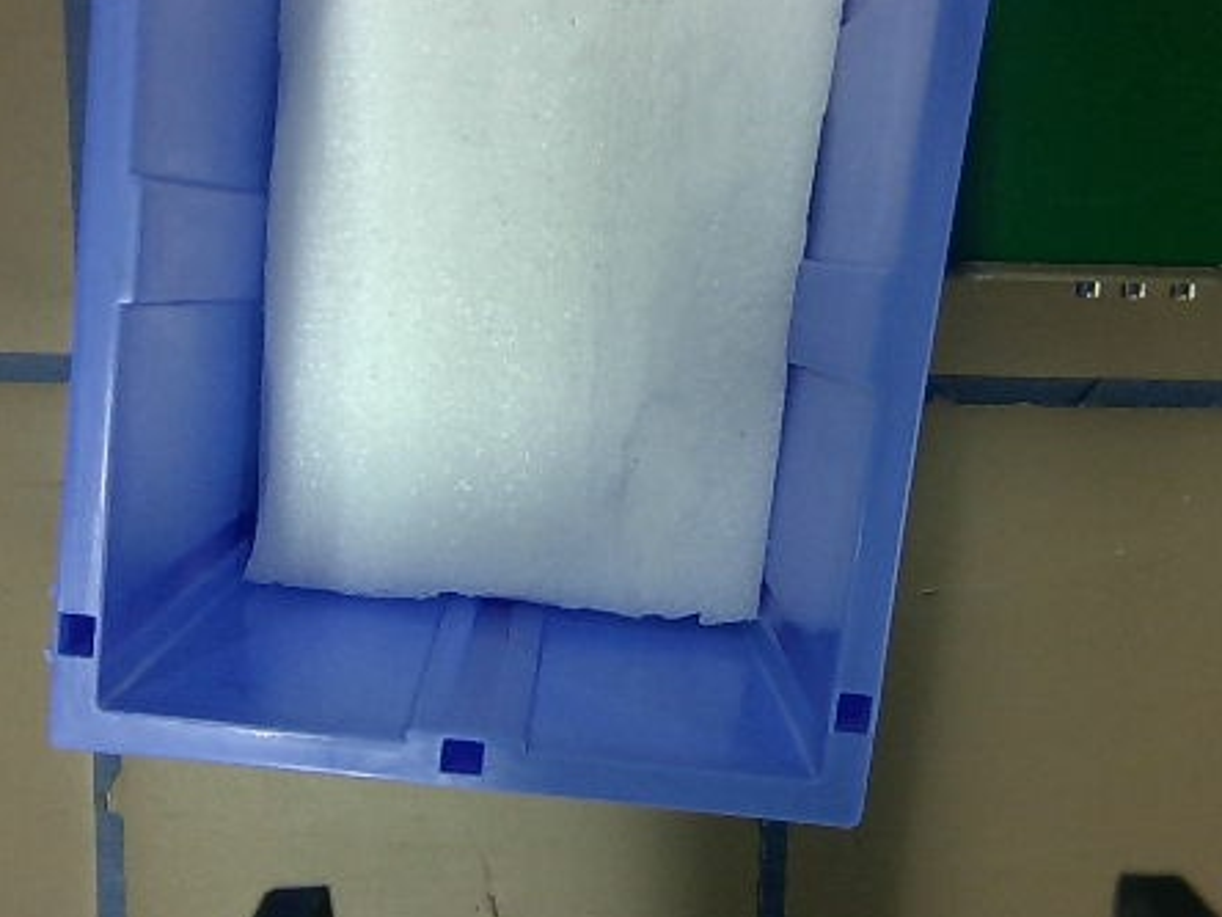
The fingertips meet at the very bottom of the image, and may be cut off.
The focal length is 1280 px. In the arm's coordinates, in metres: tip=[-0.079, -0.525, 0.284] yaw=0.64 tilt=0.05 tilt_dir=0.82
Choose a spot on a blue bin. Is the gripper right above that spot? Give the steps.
Blue bin: pixel (183, 659)
Where the gripper would land: (624, 551)
Gap right in the picture ~ -0.123 m
Gap up in the picture ~ -0.013 m
Picture right, in the arm's axes = (cos(yaw), sin(yaw)) = (cos(0.64), sin(0.64)) = (0.802, 0.597)
Picture up, in the arm's axes = (-sin(yaw), cos(yaw)) = (-0.597, 0.802)
Move = gap right * picture right + gap up * picture up = -0.123 * (0.802, 0.597) + (-0.013) * (-0.597, 0.802) = (-0.091, -0.084) m
New position = tip + move = (-0.079, -0.525) + (-0.091, -0.084) = (-0.170, -0.609) m
Length of the move = sqrt((-0.091)**2 + (-0.084)**2) = 0.124 m
Lined up (within 0.02 m)? 0.124 >= 0.02, so no
